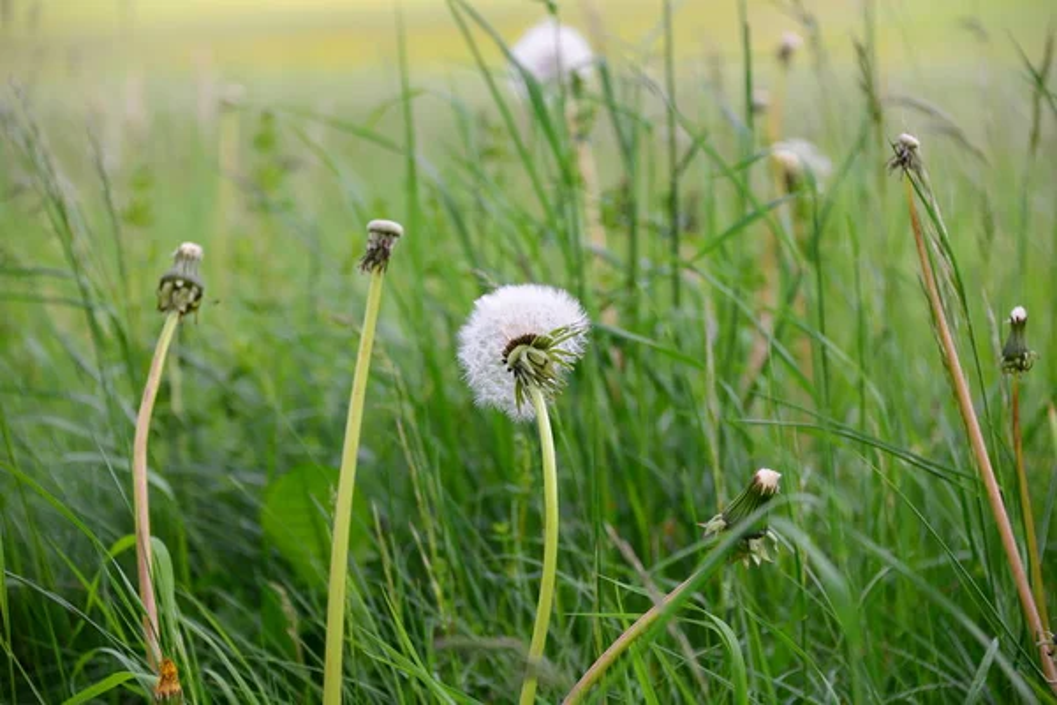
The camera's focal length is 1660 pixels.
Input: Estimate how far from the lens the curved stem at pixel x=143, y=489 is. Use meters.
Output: 0.540 meters
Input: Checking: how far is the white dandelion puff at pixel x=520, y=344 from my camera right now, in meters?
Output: 0.523 meters
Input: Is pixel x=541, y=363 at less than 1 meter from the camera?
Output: Yes
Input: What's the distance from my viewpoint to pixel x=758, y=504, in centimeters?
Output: 50.2 centimeters
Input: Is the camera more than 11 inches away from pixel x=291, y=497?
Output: Yes
